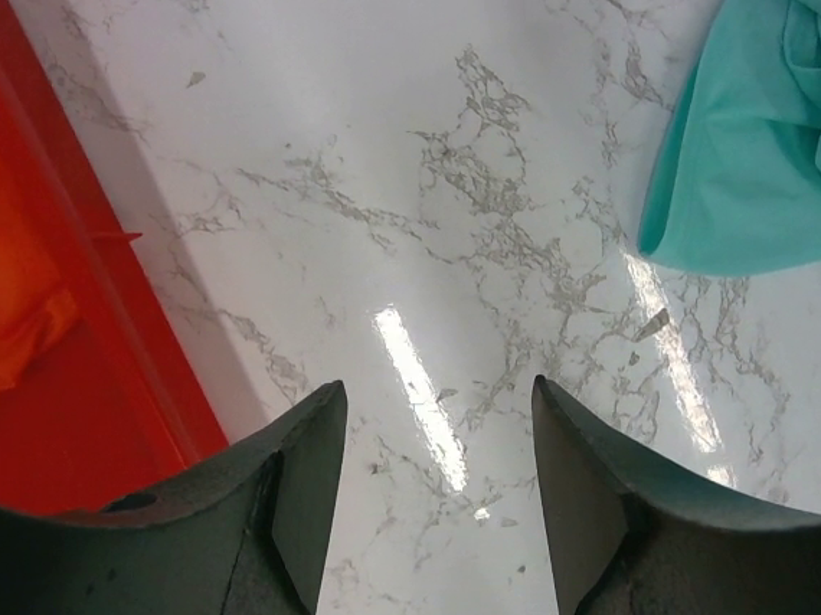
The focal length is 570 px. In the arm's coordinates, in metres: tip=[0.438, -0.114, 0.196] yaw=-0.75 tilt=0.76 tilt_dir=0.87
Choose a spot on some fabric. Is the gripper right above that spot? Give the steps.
Fabric: pixel (774, 174)
Going straight down, the gripper lands at: (455, 314)
Error right in the picture: about 0.175 m
Error up in the picture: about 0.077 m
Picture right, in the arm's axes = (cos(yaw), sin(yaw)) = (cos(-0.75), sin(-0.75)) = (0.732, -0.682)
Picture up, in the arm's axes = (-sin(yaw), cos(yaw)) = (0.682, 0.732)
Move = error right * picture right + error up * picture up = 0.175 * (0.732, -0.682) + 0.077 * (0.682, 0.732) = (0.181, -0.063) m
Target = tip + move = (0.438, -0.114) + (0.181, -0.063) = (0.619, -0.177) m
Distance to move = sqrt(0.181^2 + (-0.063)^2) = 0.192 m
Lined up (within 0.02 m)? 0.192 >= 0.02, so no
